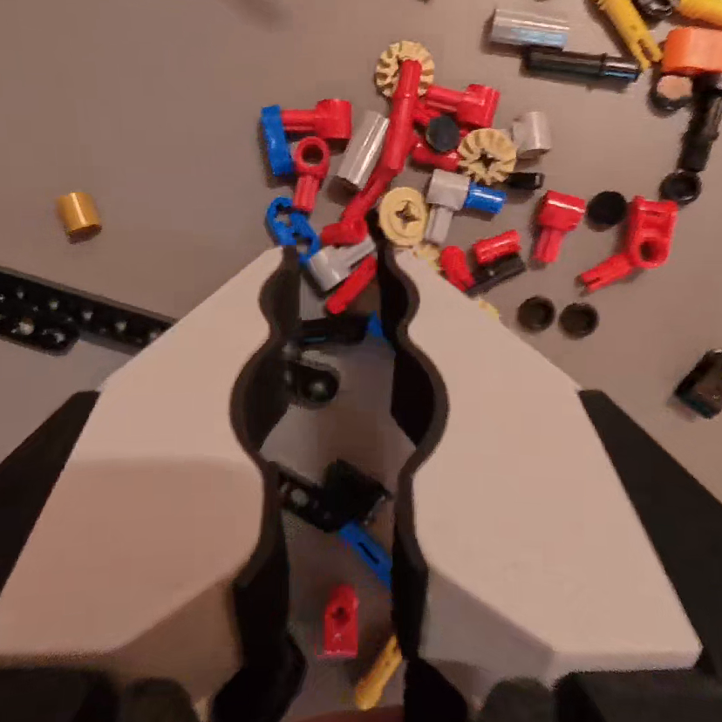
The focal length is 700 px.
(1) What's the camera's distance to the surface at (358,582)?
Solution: That's 17.1 centimeters.
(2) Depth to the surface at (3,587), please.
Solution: The depth is 6.9 centimeters.
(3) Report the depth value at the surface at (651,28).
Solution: It's about 15.1 centimeters away.
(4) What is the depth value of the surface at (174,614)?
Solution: It's roughly 6.7 centimeters from the lens.
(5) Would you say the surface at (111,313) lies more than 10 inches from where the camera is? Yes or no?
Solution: no
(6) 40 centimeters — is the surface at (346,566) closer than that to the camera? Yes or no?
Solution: yes
